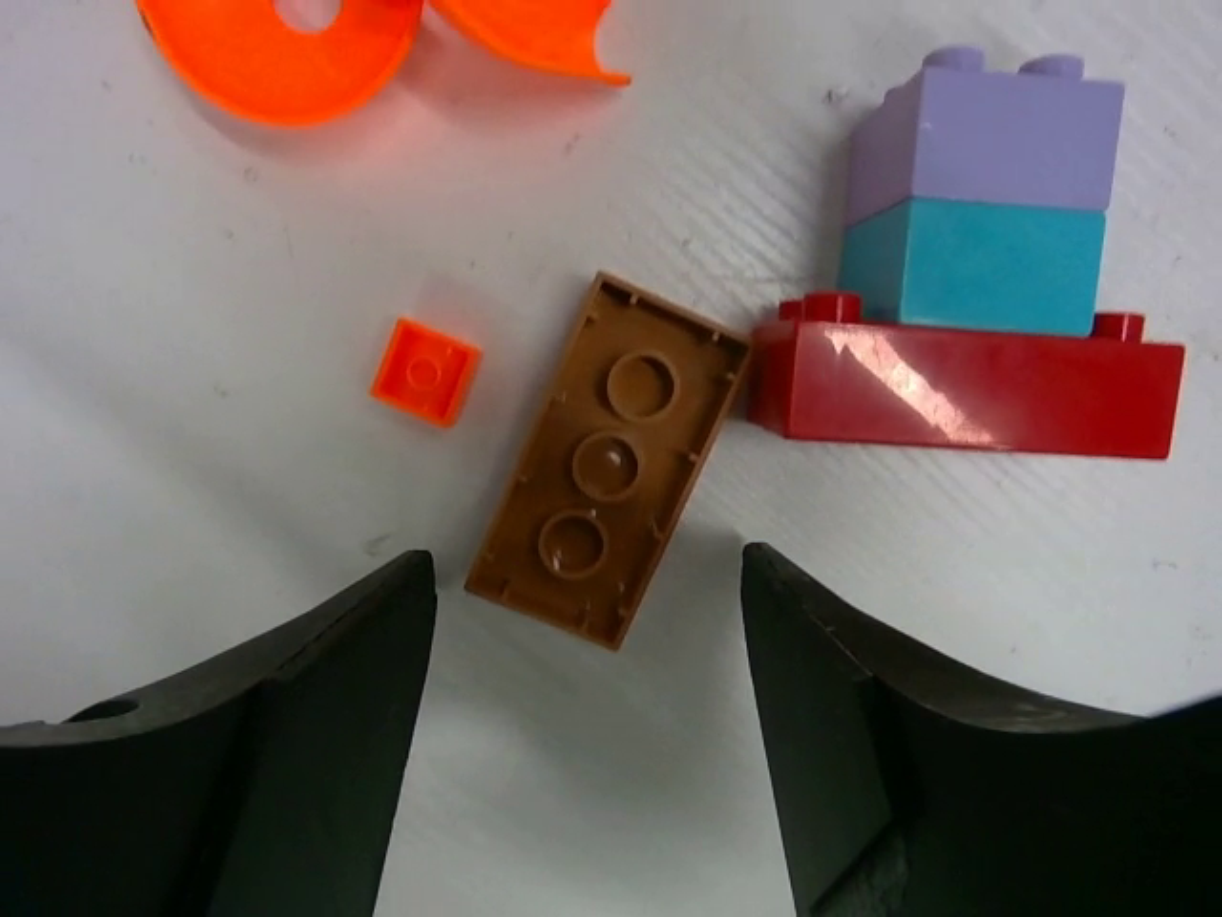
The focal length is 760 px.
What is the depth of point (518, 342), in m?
0.146
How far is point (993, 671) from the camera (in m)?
0.160
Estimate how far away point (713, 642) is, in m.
0.157
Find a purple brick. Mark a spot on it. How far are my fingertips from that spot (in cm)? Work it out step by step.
Where the fingertips would meet: at (588, 561), depth: about 14.9 cm
Purple brick: at (1028, 138), depth: about 11.3 cm
Forward = object depth - fingertip depth = 11.3 - 14.9 = -3.6 cm
Right of the fingertips: about 6.8 cm
Down from the fingertips: about -6.9 cm
Total distance = sqrt(forward^2 + right^2 + down^2) = sqrt((-3.6)^2 + 6.8^2 + (-6.9)^2) = 10.3 cm
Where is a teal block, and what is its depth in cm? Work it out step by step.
Position in the image: (927, 262)
Opposite edges: (843, 256), (1098, 274)
Size in the image = sqrt((1098 - 843)^2 + (274 - 256)^2) = 256 px
Actual size: about 4.1 cm
Depth = focal length * actual size / size in the image = 760 * 4.1 / 256 = 12.2 cm
